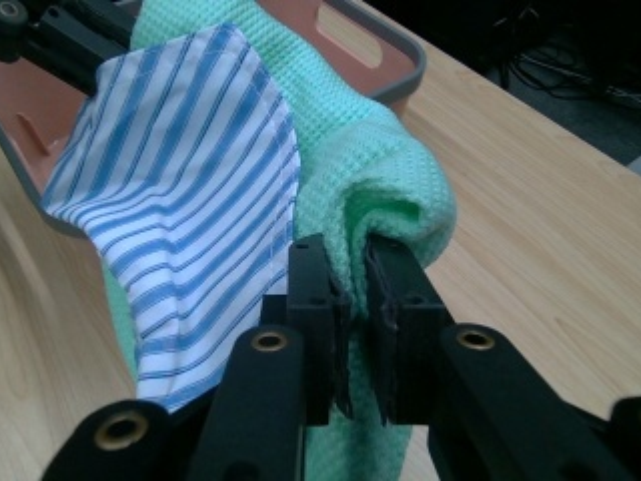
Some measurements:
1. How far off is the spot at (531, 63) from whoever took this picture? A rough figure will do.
1.72 m.
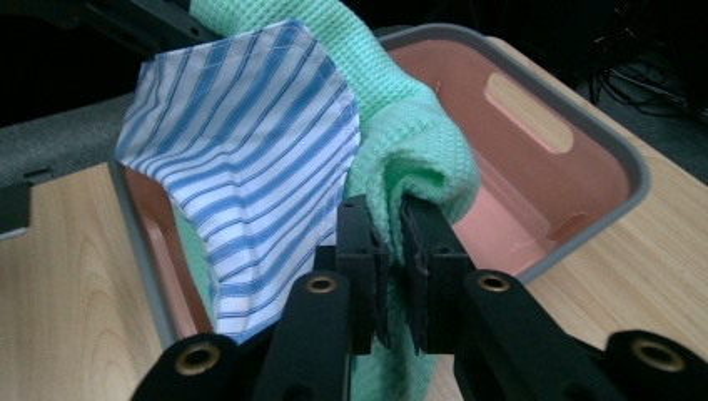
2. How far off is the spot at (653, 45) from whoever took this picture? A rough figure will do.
1.57 m.
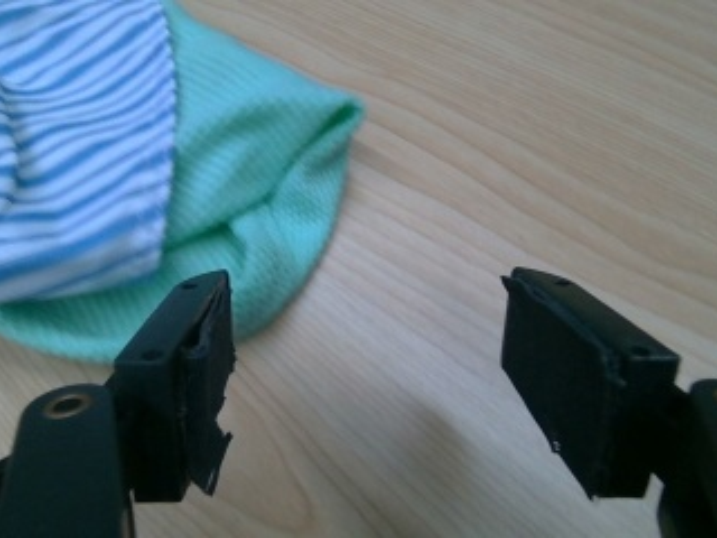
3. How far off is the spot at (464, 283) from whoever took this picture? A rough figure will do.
0.15 m.
